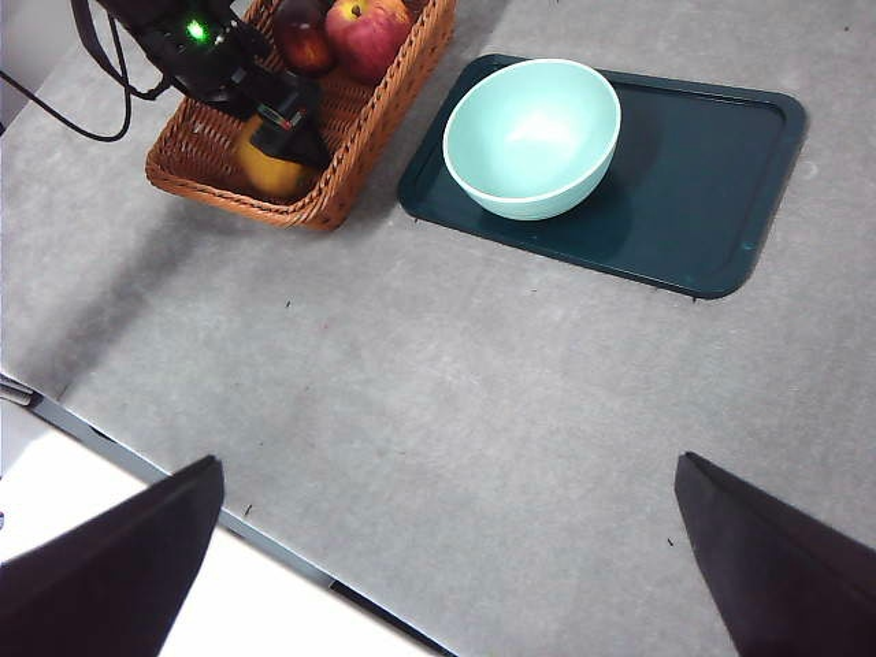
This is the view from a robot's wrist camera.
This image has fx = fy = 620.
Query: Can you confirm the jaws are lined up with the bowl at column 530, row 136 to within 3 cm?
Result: nope
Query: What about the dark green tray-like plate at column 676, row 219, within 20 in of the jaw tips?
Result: yep
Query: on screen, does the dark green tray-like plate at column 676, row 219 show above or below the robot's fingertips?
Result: above
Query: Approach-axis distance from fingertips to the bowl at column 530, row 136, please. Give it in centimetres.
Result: 38.7
